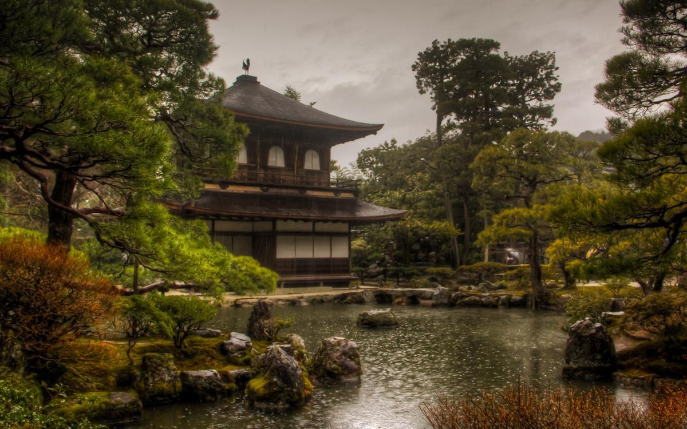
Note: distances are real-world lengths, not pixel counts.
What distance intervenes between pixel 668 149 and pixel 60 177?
358 inches

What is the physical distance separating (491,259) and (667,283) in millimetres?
14742

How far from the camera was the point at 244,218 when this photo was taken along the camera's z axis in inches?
958

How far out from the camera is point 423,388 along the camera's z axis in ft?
30.7

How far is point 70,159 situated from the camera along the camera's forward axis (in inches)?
269

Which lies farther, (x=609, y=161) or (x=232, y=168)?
(x=232, y=168)

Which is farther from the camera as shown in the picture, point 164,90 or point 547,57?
point 547,57

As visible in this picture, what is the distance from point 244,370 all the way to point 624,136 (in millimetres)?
7375

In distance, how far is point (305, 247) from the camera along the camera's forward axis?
83.2ft

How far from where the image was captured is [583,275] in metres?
8.15

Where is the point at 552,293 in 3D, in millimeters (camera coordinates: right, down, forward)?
(8598, 3234, 20859)

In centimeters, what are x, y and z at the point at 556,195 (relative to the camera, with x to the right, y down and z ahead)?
(858, -77, 2047)

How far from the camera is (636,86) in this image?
8078mm

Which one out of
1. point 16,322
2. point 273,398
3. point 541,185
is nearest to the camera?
point 16,322

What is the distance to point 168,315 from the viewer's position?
890 cm

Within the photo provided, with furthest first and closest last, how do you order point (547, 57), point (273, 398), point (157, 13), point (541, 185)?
1. point (547, 57)
2. point (541, 185)
3. point (157, 13)
4. point (273, 398)

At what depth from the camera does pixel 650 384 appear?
29.6 ft

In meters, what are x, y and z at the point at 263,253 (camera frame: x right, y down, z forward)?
(-3.91, 1.88, 24.66)

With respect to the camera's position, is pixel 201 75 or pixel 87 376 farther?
pixel 201 75

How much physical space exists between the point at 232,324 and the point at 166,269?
8988 mm

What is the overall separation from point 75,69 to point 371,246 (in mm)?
26176

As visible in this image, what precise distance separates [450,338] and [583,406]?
9.84 m

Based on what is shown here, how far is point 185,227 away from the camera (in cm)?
981
